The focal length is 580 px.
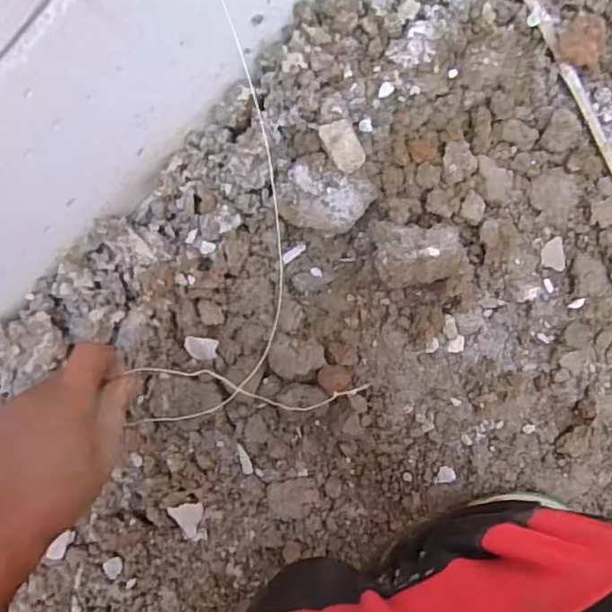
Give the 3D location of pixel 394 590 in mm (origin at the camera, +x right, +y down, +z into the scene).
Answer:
(32, 100, 188)

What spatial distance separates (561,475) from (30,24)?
0.521 m

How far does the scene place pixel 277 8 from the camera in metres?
0.503

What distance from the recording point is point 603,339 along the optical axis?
0.504 metres

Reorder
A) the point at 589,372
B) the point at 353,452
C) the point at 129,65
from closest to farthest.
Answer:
1. the point at 129,65
2. the point at 589,372
3. the point at 353,452

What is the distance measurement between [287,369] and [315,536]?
0.172 meters

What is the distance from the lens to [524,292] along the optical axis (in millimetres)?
527

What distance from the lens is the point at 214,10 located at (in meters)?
0.461

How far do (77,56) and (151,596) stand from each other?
47.9cm

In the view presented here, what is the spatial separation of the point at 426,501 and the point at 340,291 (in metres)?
0.223

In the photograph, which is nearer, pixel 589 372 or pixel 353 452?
pixel 589 372

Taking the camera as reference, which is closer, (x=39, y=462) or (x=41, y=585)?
(x=39, y=462)

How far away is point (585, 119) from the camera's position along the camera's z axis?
0.515m

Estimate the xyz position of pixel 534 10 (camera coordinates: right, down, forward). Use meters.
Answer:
(0.205, -0.252, 0.515)

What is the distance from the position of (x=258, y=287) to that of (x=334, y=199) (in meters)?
0.114

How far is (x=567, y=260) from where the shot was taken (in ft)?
1.703

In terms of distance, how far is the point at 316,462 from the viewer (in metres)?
0.571

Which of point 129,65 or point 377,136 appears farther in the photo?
point 377,136

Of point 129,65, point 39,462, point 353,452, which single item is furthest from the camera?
point 353,452

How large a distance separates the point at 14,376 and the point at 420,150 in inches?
17.09

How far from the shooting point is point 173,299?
0.575 meters

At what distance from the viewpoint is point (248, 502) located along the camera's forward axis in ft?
1.894

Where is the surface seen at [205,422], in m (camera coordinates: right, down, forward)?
(-0.094, 0.121, 0.586)
